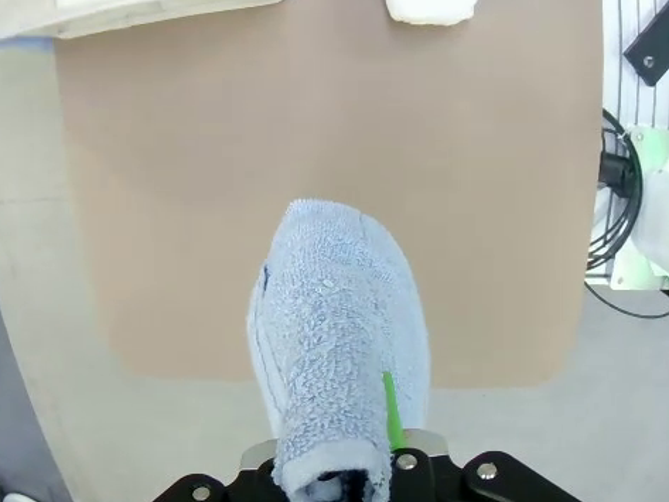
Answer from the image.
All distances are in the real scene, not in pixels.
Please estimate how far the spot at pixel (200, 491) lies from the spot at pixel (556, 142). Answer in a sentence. It's about 19.8 inches.
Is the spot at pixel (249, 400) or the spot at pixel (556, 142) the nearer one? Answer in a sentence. The spot at pixel (556, 142) is nearer the lens.
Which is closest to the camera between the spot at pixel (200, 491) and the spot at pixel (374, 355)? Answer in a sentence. The closer one is the spot at pixel (200, 491).
